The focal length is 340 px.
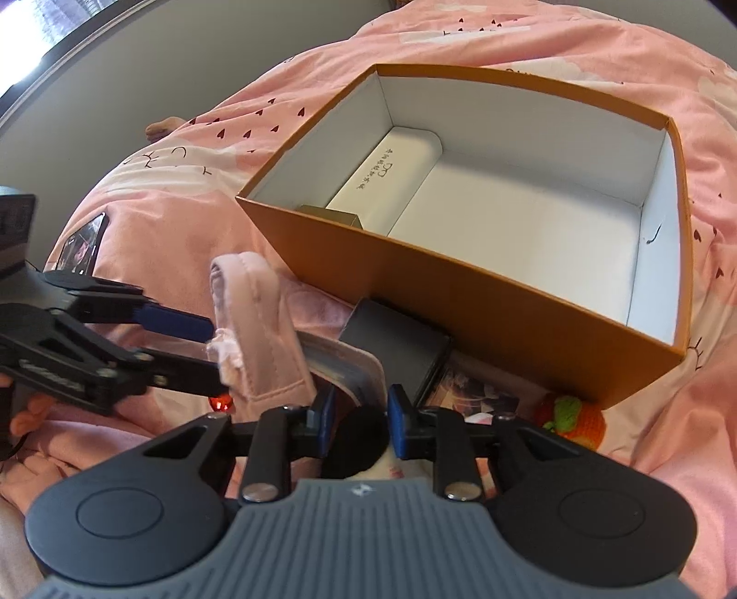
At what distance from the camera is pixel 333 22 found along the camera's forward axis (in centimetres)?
132.0

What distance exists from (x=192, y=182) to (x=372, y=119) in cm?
21.3

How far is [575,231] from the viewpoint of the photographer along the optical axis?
26.6 cm

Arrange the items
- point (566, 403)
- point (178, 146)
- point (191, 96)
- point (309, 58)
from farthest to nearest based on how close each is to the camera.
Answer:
point (191, 96) > point (309, 58) > point (178, 146) > point (566, 403)

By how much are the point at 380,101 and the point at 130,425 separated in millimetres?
388

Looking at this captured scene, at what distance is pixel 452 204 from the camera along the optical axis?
321mm

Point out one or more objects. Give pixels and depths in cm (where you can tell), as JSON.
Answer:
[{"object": "black box", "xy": [395, 346], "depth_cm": 22.9}, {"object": "white case", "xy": [392, 175], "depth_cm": 32.5}, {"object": "orange knitted toy", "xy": [571, 417], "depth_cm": 18.0}, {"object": "black-and-white plush toy", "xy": [359, 442]}, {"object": "photo card", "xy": [479, 396], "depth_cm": 21.8}, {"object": "phone", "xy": [83, 240], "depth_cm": 26.5}]

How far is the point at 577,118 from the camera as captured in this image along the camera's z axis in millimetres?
223

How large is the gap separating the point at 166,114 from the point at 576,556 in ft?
4.88

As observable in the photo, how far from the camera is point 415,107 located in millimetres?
321

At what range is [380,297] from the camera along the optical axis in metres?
0.24

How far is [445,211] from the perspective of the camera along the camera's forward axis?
319mm

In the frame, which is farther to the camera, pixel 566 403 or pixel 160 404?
pixel 160 404

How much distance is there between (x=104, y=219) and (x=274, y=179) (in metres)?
0.19

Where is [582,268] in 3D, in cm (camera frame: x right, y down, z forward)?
(18.8, -3.6, 25.0)

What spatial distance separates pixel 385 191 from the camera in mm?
318

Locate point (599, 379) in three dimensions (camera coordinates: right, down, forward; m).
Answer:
(0.137, 0.040, 0.162)

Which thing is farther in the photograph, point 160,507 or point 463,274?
point 463,274
